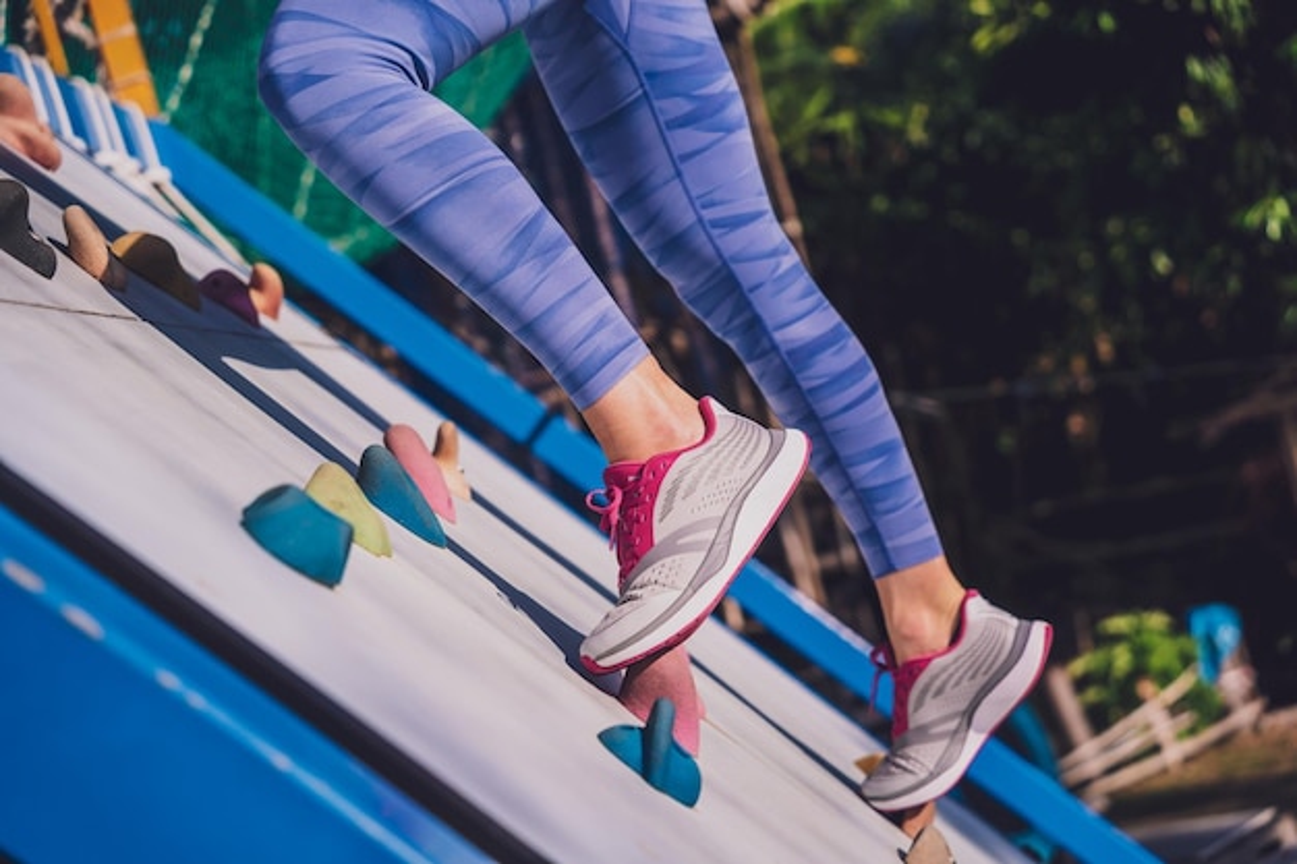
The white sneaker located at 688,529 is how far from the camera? 1.95 m
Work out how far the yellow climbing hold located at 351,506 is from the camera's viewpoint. 1.77 m
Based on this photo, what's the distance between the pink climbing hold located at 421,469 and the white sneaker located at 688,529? 0.41 m
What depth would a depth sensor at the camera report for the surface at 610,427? 2.03 m
